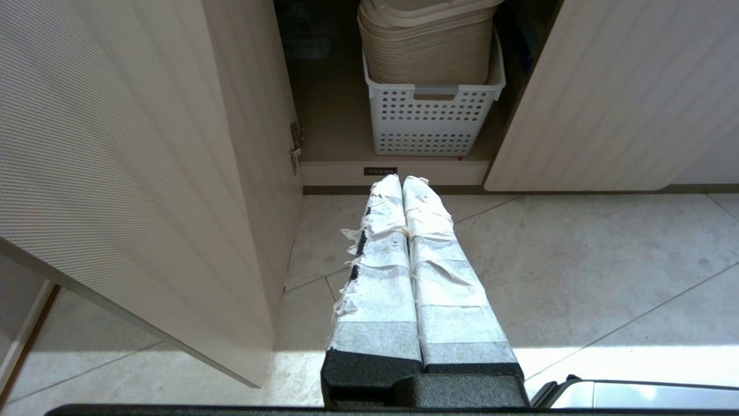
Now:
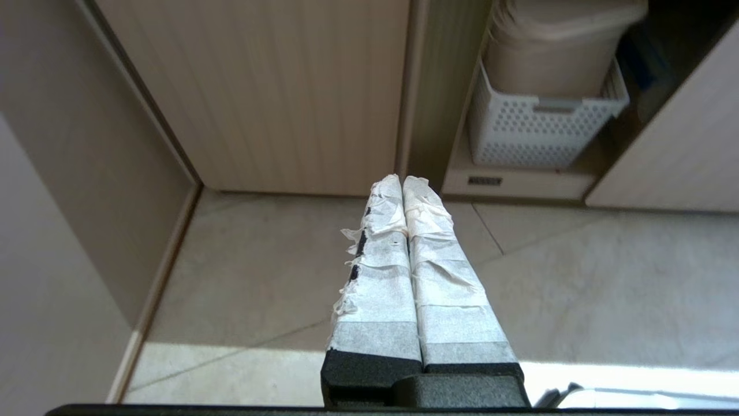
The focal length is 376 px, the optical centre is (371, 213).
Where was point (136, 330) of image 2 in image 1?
[16, 341]
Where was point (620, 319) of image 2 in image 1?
[514, 302]
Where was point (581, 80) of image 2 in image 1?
[460, 66]
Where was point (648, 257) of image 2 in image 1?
[548, 239]
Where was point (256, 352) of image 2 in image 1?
[144, 355]
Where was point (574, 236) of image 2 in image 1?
[477, 222]
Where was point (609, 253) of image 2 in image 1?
[511, 238]
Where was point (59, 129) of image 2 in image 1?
out of view
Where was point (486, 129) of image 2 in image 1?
[375, 118]
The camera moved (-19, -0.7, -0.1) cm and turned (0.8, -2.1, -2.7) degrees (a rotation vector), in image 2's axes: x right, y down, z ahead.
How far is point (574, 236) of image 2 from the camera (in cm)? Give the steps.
In image 1: (477, 222)
Lens distortion: small
Without the rotation = (477, 222) rotated by (-0.8, 2.1, 2.7) degrees = (491, 233)
Shift in x = 491 − 574 = -83 px
Pixels from centre = 491 − 371 = 120 px
Depth = (focal length × move right − pixels from centre × move ahead) ÷ shift = (376 × (-19) − 120 × (-0.1)) ÷ (-83) = (-7144 − (-12)) ÷ (-83) = -7132 ÷ (-83) = 85.9 cm
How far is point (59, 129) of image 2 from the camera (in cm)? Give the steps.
In image 1: out of view, so can't triangulate
Depth by eye ≈ 50.0 cm
